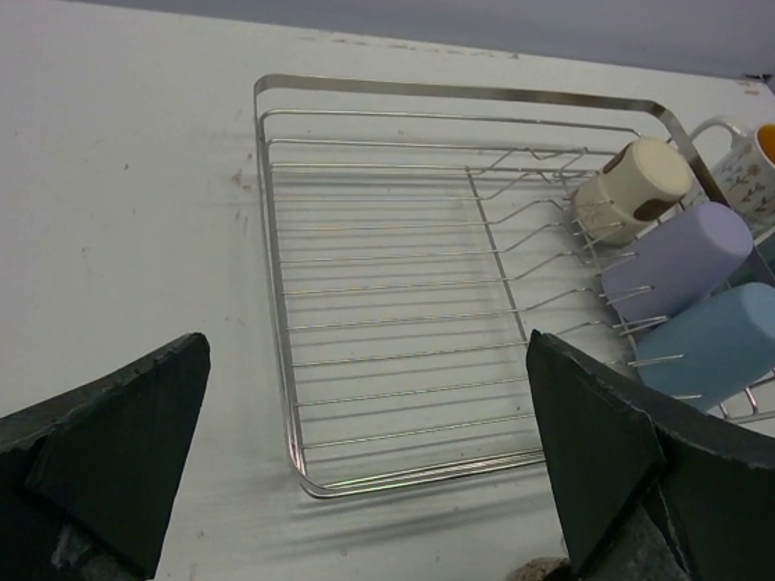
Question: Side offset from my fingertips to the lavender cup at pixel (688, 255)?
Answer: Right 24.0 centimeters

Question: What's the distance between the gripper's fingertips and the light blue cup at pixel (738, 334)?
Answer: 34.5 centimeters

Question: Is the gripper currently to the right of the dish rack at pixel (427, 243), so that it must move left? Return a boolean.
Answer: False

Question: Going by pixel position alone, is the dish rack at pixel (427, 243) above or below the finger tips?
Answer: Above

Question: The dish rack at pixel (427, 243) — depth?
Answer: 50.9 centimeters

